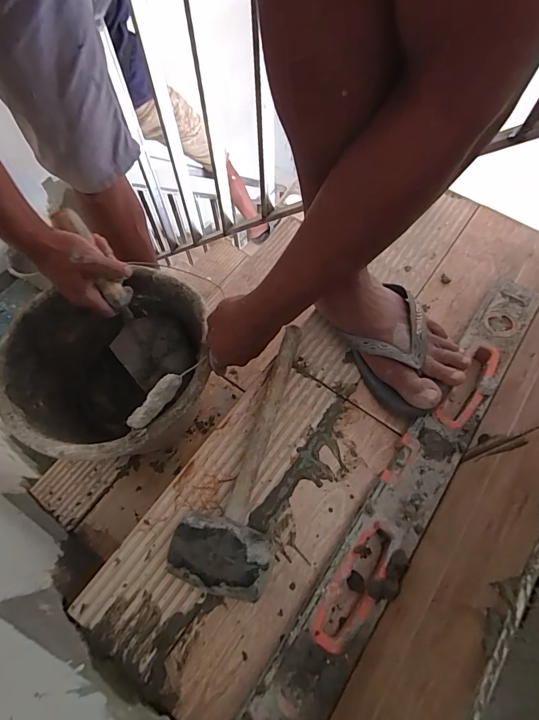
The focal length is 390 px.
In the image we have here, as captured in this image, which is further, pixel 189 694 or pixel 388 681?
pixel 189 694

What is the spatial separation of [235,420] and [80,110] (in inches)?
18.49

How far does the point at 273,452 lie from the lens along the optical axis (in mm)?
434

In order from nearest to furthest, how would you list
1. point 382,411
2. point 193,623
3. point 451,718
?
point 451,718
point 193,623
point 382,411

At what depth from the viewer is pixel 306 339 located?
49.1cm

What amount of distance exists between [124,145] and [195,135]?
1.05 metres

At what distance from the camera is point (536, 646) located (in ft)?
0.61

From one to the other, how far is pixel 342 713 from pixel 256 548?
13.8cm

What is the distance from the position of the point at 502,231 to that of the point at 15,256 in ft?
7.00

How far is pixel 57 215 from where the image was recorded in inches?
19.24

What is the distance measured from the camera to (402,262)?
555 mm

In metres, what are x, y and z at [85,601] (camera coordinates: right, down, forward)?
(-0.177, 0.233, 0.370)

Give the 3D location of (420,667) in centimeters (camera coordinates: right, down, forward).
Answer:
(9.3, 18.9, 23.6)

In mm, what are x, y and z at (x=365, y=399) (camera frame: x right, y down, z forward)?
(115, 48, 462)

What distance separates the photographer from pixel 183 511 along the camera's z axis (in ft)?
1.33

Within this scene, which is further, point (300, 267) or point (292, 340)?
point (292, 340)

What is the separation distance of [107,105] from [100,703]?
68.1 cm

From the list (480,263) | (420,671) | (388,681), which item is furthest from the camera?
(480,263)

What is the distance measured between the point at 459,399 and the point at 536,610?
297mm

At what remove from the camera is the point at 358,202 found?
0.30 m

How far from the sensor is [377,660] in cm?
30.0

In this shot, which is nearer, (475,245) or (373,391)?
(373,391)

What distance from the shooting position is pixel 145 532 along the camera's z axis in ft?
1.30
